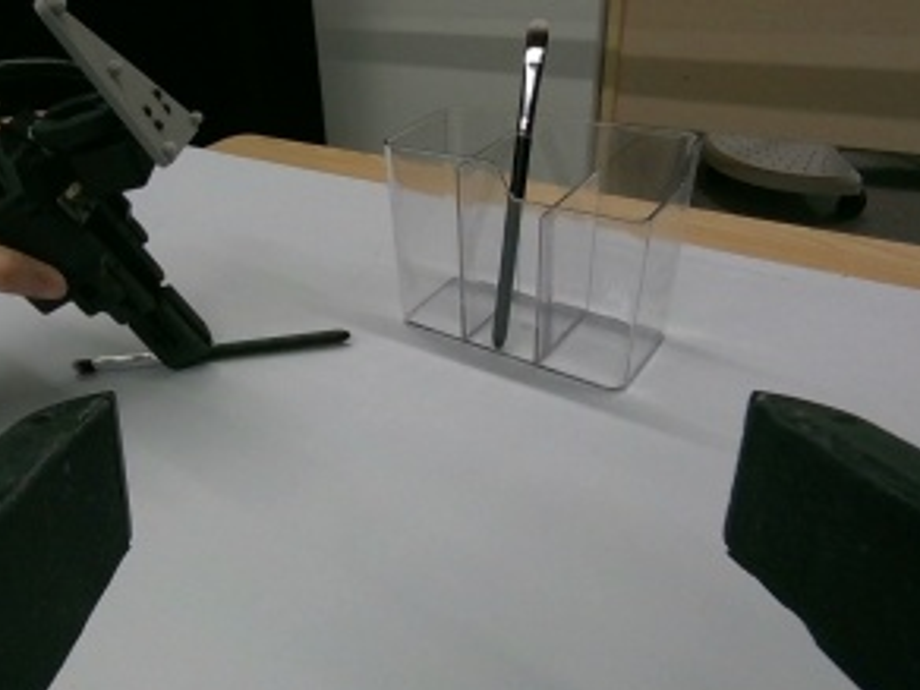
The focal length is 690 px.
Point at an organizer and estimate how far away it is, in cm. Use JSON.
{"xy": [593, 222], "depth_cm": 27.3}
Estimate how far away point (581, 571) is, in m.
0.241
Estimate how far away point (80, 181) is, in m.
0.292
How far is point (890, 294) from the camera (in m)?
0.352
